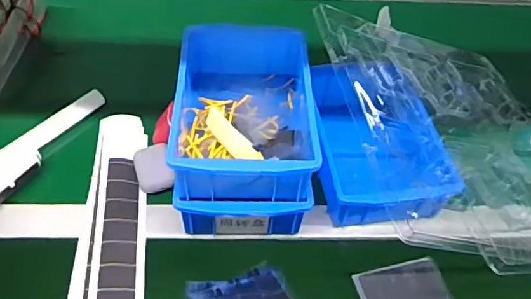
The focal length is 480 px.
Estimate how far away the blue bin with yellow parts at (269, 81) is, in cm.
49.6
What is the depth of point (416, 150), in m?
0.519
